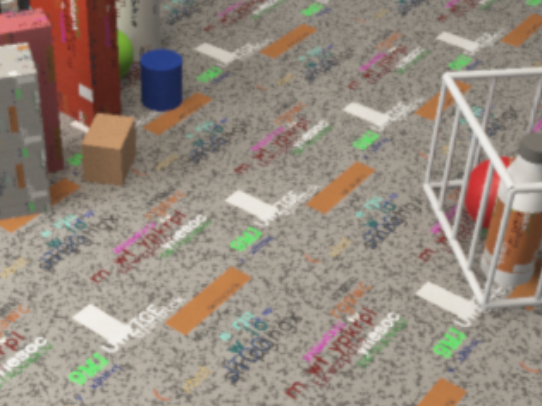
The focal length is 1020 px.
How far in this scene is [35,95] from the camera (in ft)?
3.111

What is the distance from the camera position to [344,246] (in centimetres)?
101.6

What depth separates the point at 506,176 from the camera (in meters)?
0.879

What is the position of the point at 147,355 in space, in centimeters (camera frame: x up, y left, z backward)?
(-13.3, 10.8, -88.6)

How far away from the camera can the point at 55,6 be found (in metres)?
1.093

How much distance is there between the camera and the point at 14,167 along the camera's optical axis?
988mm

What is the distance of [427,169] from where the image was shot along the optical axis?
1079 mm

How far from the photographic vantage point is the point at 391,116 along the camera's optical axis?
1209 mm

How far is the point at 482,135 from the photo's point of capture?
927 mm

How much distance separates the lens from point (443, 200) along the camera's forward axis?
1.045 metres
